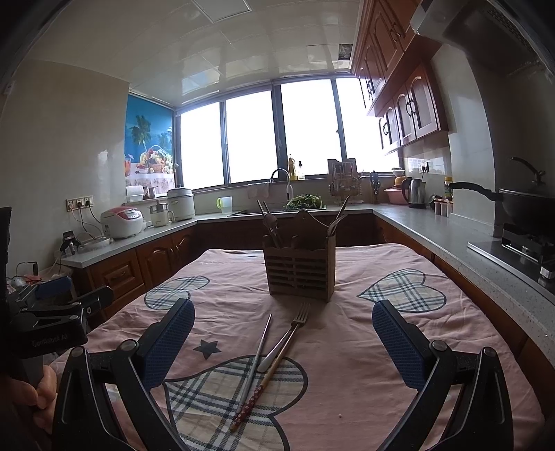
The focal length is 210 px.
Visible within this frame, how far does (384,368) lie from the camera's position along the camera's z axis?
22.2cm

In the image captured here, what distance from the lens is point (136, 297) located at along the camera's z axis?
103.4 centimetres

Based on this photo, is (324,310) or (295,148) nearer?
(324,310)

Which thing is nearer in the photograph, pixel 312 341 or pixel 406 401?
pixel 406 401

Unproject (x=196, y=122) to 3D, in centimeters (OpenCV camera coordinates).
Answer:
(-108.8, -146.8, 228.5)

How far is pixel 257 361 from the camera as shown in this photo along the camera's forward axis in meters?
0.275

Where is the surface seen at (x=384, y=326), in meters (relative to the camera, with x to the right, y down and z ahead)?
(0.051, 0.045, 0.092)

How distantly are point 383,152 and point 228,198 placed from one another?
158.1cm

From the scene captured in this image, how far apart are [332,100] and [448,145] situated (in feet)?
4.655

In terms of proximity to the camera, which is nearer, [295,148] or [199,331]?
[199,331]

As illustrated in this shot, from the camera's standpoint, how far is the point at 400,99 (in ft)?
3.574

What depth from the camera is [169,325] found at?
8.1 cm

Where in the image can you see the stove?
(525, 245)

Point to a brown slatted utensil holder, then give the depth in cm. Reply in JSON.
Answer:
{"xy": [300, 274], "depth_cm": 44.4}

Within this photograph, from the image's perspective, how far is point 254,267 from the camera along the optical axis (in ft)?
2.148

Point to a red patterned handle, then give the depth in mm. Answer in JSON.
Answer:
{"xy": [264, 385], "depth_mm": 226}

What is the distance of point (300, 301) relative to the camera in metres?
0.439

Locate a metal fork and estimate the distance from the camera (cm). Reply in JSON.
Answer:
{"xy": [285, 338], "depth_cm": 32.2}

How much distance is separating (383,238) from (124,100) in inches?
95.87

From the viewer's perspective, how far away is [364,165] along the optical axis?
2.045m

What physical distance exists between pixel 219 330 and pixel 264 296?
0.150 m

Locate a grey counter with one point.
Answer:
(434, 226)
